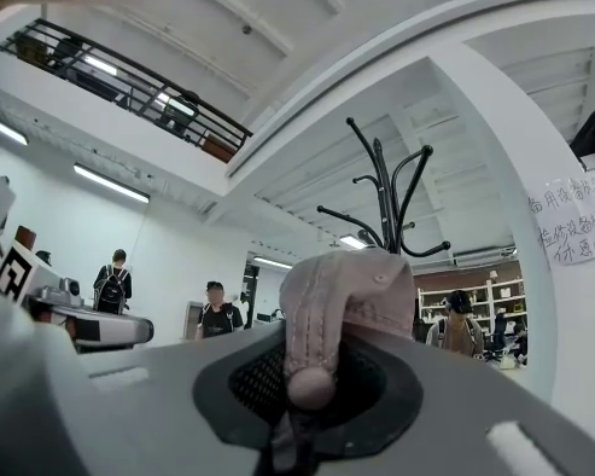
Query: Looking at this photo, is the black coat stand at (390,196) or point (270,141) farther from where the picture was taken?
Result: point (270,141)
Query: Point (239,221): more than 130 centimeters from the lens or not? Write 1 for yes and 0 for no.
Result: 1
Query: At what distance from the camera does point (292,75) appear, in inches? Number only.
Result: 102.5
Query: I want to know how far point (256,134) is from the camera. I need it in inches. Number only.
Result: 65.1
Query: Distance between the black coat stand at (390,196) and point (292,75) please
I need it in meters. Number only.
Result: 3.556
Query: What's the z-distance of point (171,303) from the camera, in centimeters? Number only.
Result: 253.8
